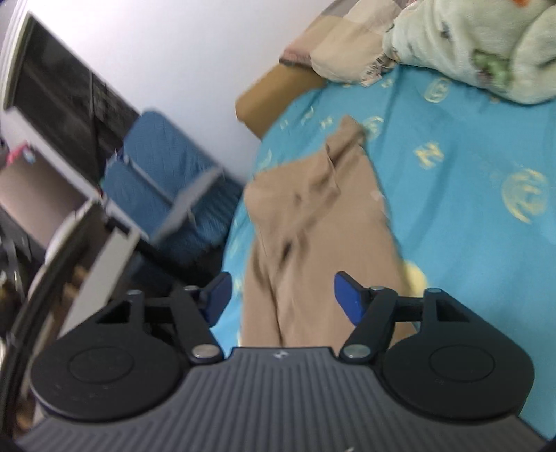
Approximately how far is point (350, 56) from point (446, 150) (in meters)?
0.538

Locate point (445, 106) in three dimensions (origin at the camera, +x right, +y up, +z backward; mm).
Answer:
(306, 204, -382)

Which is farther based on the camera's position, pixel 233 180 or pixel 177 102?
pixel 233 180

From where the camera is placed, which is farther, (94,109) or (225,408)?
(94,109)

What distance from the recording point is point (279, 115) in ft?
3.363

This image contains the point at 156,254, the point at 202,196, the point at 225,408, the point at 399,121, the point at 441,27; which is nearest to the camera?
the point at 225,408

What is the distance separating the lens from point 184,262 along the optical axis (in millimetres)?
1227

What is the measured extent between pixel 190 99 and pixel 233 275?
102.2 centimetres

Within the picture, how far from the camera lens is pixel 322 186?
44.1 centimetres

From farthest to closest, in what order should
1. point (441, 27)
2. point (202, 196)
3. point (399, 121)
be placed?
point (202, 196), point (399, 121), point (441, 27)

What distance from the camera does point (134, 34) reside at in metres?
0.903

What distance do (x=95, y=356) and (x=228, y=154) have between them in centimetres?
137.7

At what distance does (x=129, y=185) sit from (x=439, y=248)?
1.674 m

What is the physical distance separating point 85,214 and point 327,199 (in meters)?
0.758

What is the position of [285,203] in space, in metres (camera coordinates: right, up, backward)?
(0.005, 0.022, -0.471)

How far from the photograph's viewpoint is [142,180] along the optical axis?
1.454 m

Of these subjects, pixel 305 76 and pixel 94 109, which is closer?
pixel 305 76

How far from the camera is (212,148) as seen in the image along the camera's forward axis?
52.59 inches

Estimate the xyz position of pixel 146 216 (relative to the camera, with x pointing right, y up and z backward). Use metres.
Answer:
(-0.888, -0.005, -1.533)

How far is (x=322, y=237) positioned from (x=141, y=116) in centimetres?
129.5

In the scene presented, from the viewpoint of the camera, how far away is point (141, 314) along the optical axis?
67 millimetres

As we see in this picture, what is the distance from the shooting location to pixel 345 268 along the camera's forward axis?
0.292 metres

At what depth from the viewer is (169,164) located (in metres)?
1.336
